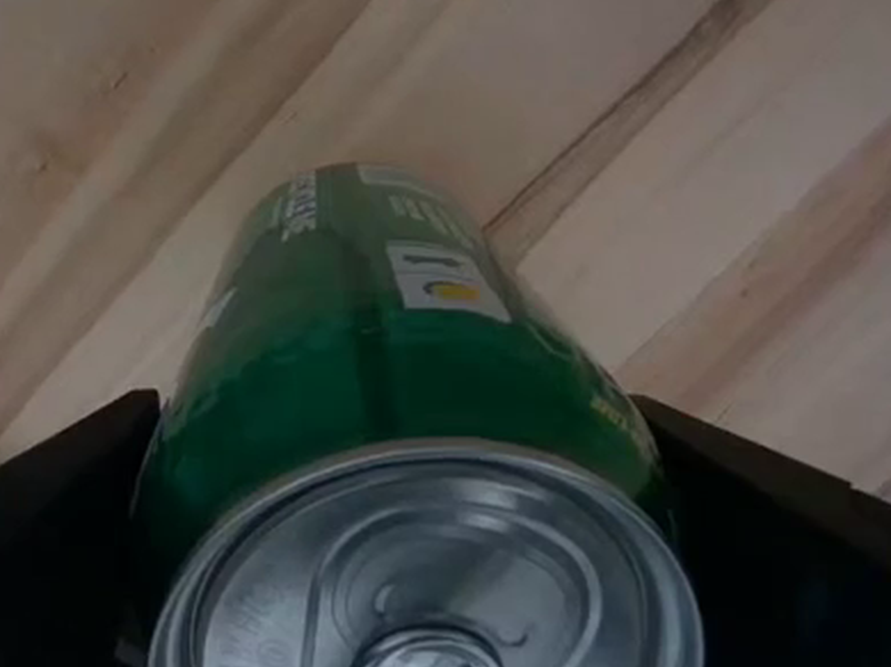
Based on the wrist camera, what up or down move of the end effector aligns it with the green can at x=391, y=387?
2.1 centimeters up
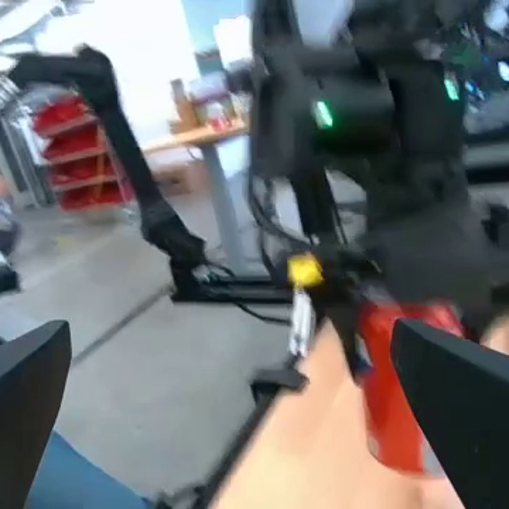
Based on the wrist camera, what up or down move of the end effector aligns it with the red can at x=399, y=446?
18.2 centimeters down
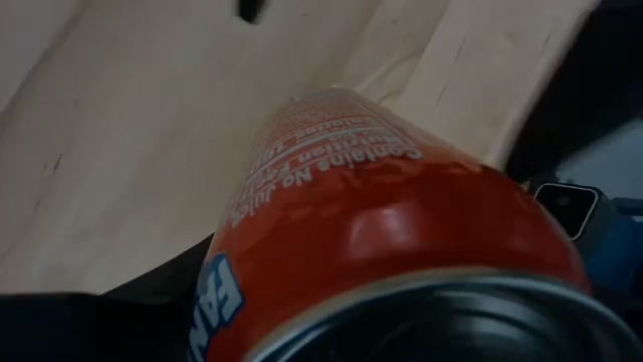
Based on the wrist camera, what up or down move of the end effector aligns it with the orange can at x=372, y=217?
3.3 centimeters up
